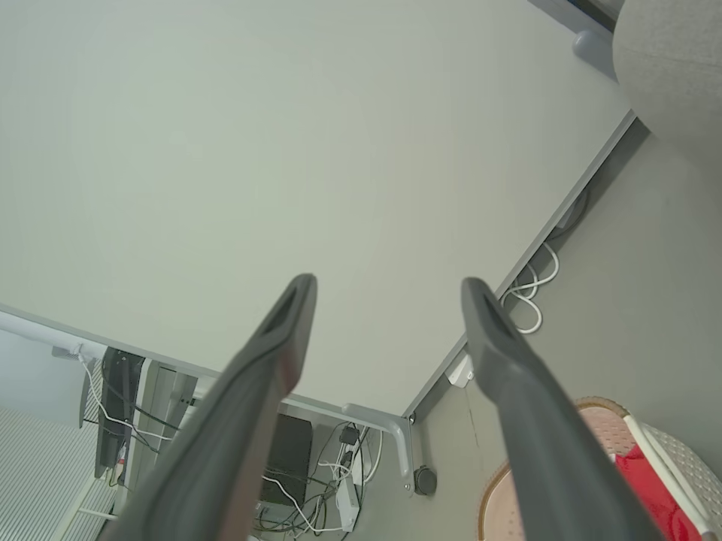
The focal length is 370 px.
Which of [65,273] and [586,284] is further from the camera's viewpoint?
[65,273]

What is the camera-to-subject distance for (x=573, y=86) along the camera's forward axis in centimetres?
59.2

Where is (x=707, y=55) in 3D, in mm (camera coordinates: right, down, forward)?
(226, -142, 211)

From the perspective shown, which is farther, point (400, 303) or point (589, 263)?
point (400, 303)

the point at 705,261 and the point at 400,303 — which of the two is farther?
the point at 400,303

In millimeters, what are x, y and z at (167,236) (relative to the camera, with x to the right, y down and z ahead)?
(-380, -67, 752)

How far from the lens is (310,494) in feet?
5.754

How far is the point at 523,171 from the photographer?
26.36 inches

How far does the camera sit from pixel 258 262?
78.1cm

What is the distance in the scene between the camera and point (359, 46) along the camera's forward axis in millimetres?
574

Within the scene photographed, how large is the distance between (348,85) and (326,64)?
45 millimetres

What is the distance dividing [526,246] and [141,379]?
109.6 cm

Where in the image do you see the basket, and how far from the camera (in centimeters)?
[711,489], 31.4 centimeters

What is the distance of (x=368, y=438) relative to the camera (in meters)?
1.424

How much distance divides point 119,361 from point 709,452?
1309mm

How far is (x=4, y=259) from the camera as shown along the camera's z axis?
78.7 cm

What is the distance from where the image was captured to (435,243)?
0.750 m

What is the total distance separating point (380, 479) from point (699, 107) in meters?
1.281
